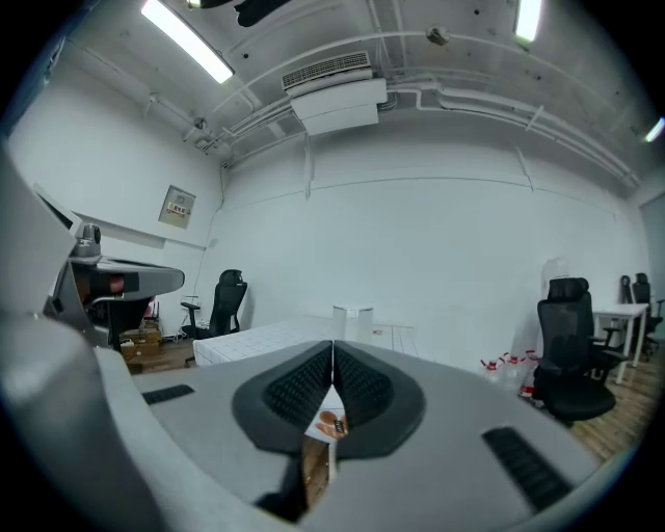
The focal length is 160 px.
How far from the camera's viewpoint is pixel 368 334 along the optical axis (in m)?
0.46

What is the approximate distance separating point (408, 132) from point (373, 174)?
0.75 meters

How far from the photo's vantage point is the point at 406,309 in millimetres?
1160

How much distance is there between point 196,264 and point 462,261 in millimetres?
3134

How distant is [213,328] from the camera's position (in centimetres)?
117.6

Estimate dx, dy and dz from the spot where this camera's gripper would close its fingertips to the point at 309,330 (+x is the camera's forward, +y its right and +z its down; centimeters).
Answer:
(83.7, -16.2, 37.4)

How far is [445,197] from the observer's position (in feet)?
3.87

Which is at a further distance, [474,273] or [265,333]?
[474,273]

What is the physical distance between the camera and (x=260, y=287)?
1.64 m

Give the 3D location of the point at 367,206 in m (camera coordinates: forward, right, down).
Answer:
(1.396, 0.294, -0.536)

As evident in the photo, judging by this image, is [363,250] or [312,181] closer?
[363,250]

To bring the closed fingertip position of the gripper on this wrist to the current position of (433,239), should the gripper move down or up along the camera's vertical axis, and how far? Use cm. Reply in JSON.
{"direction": "up", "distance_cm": 25.4}

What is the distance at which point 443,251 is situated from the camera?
44.60 inches

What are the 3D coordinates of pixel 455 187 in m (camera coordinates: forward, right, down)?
(1.157, 1.106, -0.704)

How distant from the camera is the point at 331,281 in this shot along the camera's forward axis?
4.563 ft

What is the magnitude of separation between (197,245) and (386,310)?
2.57 metres

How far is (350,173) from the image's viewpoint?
1513 mm

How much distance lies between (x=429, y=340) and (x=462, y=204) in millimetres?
1202

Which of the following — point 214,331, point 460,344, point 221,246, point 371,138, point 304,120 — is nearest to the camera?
point 460,344

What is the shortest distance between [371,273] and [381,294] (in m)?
0.19

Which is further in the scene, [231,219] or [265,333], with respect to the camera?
[231,219]

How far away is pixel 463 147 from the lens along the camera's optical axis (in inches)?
45.58

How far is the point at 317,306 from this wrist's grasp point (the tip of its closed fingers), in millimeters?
1342

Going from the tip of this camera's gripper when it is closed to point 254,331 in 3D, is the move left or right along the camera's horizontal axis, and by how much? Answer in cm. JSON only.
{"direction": "left", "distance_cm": 45.3}

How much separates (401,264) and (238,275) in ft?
5.13

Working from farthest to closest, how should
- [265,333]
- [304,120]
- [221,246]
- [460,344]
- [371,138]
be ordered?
[221,246]
[371,138]
[304,120]
[460,344]
[265,333]

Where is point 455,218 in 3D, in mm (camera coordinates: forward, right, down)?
(1129, 1029, -387)
